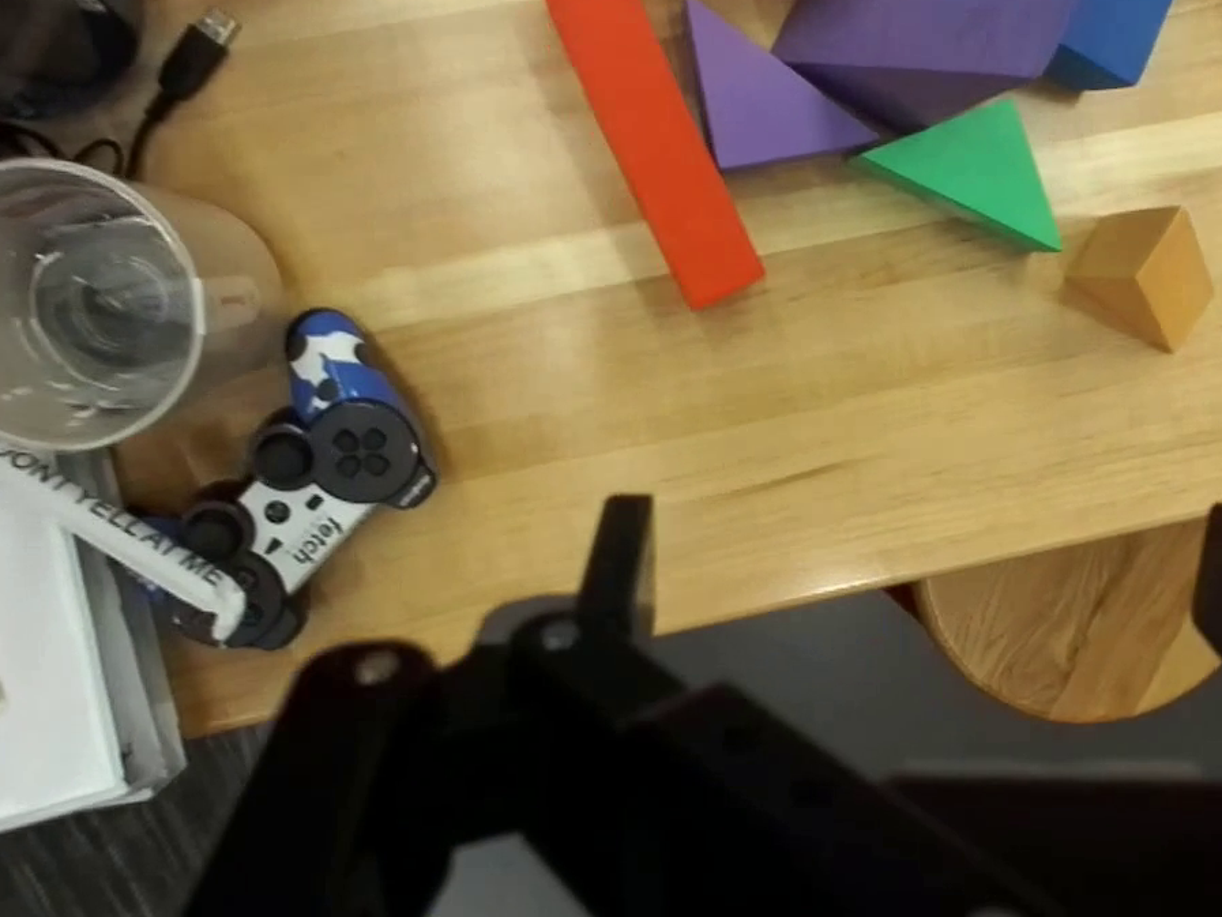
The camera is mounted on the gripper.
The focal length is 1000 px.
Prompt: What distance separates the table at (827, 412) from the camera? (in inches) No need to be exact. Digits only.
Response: 20

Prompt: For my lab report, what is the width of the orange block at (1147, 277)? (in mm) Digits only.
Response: 67

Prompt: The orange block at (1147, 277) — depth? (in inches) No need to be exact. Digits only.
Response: 17

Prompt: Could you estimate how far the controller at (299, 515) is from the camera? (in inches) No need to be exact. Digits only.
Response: 17

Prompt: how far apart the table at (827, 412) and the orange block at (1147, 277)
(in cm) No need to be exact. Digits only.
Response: 16

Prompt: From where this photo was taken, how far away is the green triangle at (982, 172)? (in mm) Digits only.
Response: 448

